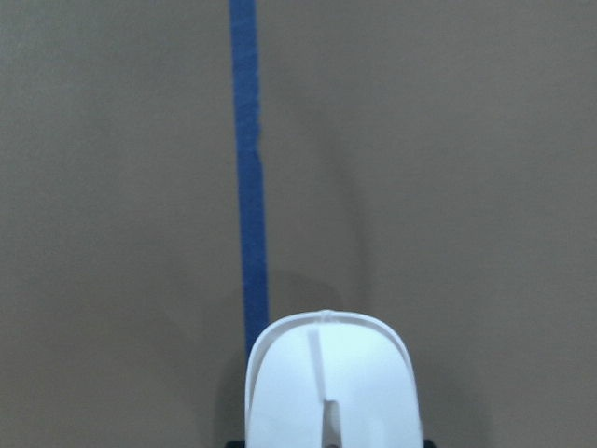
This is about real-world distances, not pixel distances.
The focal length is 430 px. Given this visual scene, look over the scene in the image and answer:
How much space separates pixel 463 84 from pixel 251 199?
0.091 metres

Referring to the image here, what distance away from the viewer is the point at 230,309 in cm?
17.2

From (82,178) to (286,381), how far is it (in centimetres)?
11.2

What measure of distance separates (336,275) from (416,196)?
43mm

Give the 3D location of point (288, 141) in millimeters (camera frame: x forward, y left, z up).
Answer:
(167, 4, 33)

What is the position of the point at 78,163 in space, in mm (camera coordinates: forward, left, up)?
(172, 87, 25)

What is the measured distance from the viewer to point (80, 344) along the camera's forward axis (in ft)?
0.577

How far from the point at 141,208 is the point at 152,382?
0.231ft

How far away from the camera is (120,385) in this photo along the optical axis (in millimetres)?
176

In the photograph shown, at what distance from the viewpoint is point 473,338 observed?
16.8cm

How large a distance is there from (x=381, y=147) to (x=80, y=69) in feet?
0.398

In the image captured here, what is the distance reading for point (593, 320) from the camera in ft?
0.544

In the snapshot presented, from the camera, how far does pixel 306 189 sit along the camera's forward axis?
16.8 cm

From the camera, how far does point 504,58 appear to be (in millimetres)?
161

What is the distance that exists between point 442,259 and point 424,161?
38mm

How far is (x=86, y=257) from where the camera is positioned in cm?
17.4

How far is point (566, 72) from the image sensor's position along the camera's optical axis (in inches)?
6.32

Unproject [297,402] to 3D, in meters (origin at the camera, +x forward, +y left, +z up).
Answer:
(0.159, 0.001, -0.065)
